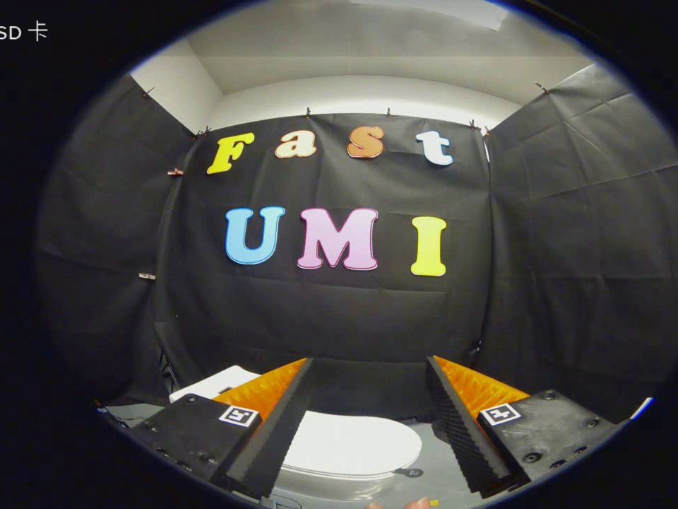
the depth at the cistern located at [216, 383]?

~55.0 cm

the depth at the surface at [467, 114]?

~109.0 cm

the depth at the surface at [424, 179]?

~104.3 cm

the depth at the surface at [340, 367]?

~96.8 cm

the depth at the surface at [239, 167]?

~113.5 cm

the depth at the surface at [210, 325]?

~104.6 cm

